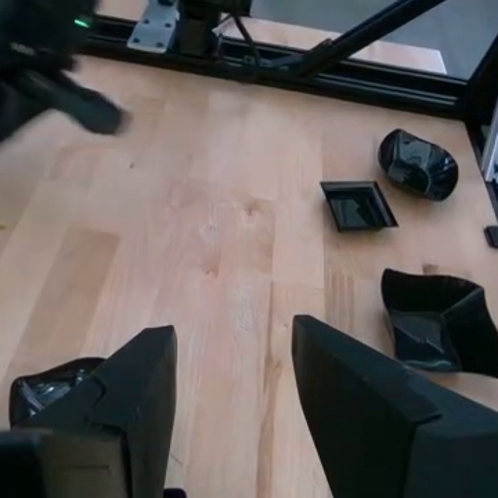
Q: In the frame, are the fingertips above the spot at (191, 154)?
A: no
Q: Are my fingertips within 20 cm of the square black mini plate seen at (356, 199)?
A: no
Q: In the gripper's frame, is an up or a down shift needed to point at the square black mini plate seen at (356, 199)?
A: down
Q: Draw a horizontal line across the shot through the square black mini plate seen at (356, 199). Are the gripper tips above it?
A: no
